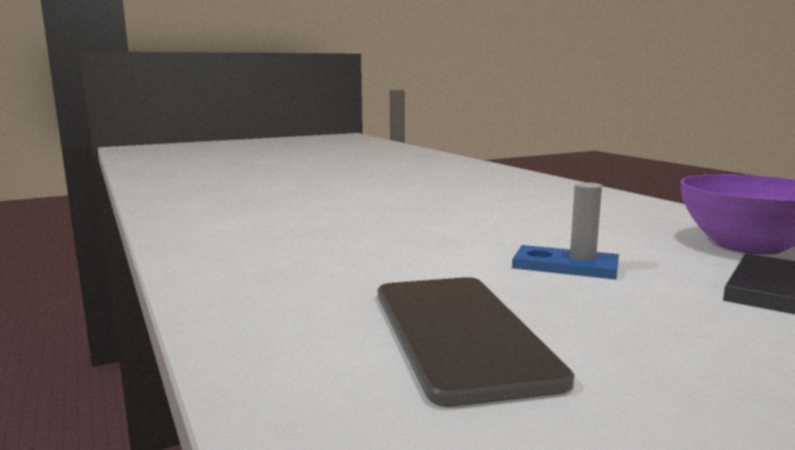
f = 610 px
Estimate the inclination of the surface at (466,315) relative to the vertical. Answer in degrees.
90

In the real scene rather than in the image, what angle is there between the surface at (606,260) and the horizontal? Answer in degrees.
0

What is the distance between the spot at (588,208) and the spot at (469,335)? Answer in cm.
16.9

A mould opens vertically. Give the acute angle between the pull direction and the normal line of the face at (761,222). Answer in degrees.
65

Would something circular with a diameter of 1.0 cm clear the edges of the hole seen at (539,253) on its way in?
yes

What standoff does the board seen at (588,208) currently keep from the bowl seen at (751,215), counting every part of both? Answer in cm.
8.7

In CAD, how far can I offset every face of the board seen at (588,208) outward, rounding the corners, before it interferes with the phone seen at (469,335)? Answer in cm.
5.4

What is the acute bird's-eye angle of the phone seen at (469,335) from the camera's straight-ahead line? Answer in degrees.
12

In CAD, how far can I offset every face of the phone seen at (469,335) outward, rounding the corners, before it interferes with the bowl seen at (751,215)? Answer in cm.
21.1

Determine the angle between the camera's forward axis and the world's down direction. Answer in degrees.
76

